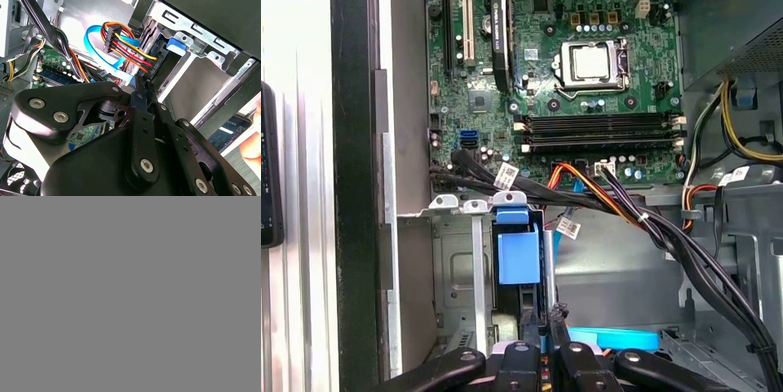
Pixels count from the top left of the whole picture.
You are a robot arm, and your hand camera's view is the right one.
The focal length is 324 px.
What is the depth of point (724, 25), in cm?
25.8
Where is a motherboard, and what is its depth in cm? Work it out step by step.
Position in the image: (571, 90)
Endpoints: (429, 92), (679, 92)
Apparent span = 679 - 429 = 250 px
True span: about 24.4 cm
Depth = focal length * true span / apparent span = 324 * 24.4 / 250 = 31.6 cm
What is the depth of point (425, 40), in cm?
31.4
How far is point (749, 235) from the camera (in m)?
0.229
